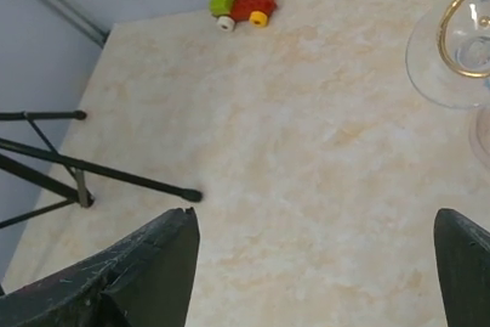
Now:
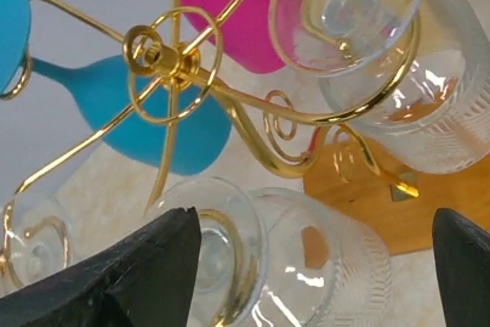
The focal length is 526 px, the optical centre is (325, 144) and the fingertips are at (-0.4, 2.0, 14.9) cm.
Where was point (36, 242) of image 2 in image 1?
[488, 34]
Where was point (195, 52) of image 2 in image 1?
out of view
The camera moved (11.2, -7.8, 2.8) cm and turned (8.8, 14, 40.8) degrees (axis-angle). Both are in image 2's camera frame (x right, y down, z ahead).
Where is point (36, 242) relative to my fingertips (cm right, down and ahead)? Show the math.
In image 1: (488, 34)
Lens distortion: small
Corrected for the turn = (488, 34) rotated by (-8.8, -14, -40.8) degrees = (285, 80)
Parallax in x = 285 − 36 = 249 px
Pixels from centre = 285 − 325 = -40 px
Depth = (focal length × move right − pixels from centre × move ahead) / parallax = (526 × 11.2 − (-40) × 2.8) / 249 = (5891.2 − (-112)) / 249 = 6003.2 / 249 = 24.1 cm
Right of the camera = (x − centre x) × depth / focal length = (36 − 325) × 24.1 / 526 = -13.2 cm
Down from the camera = (y − centre y) × depth / focal length = (242 − 144) × 24.1 / 526 = 4.5 cm
Offset = (right, down, depth) − fingertips = (-13.2, 4.5, 24.1) − (-0.4, 2.0, 14.9) = (-12.8, 2.5, 9.2) cm
Between the fingers? no
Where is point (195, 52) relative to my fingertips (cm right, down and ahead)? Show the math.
In image 1: out of view, so can't triangulate
Estimated depth ≈ 24.4 cm
Right of the camera = (x − centre x) × depth / focal length = (195 − 325) × 24.4 / 526 = -6.0 cm
Down from the camera = (y − centre y) × depth / focal length = (52 − 144) × 24.4 / 526 = -4.3 cm
Offset = (right, down, depth) − fingertips = (-6.0, -4.3, 24.4) − (-0.4, 2.0, 14.9) = (-5.6, -6.3, 9.5) cm
Between the fingers? no
